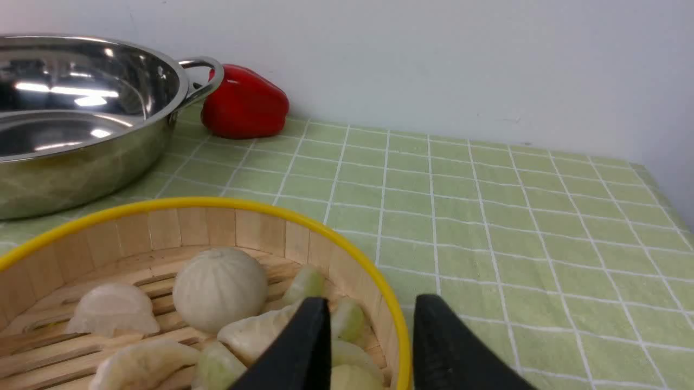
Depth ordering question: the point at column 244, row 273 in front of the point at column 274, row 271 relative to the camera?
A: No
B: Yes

B

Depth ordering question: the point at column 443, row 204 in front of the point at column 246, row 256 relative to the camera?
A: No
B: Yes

A

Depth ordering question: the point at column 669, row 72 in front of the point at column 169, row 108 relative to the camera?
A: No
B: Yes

A

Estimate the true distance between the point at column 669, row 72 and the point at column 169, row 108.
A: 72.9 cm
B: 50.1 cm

B

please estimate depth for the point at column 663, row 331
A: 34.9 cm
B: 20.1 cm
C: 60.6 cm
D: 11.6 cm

A

